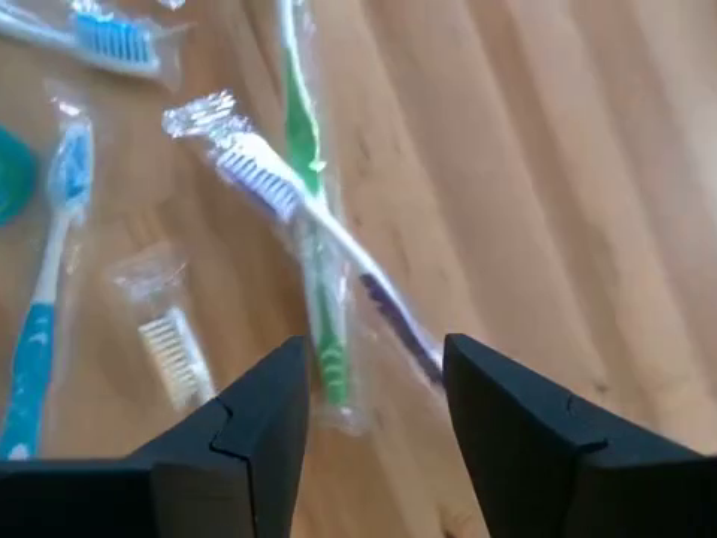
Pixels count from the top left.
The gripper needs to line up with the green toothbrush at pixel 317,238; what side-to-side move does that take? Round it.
Left: 0.02 m
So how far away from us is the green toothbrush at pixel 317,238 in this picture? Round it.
Roughly 0.17 m
